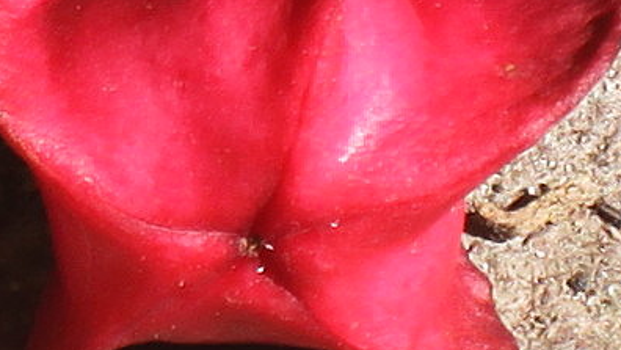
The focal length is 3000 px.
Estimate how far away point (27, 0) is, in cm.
8.1
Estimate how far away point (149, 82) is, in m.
0.08
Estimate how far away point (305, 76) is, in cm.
7.6
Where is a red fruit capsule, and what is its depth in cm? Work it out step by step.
Position in the image: (278, 124)
Edge pixels: (2, 134), (581, 98)
Size in the image = √((581 − 2)² + (134 − 98)²) = 580 px
Actual size ≈ 1.5 cm
Distance = focal length × actual size ÷ size in the image = 3000 × 1.5 ÷ 580 = 7.8 cm
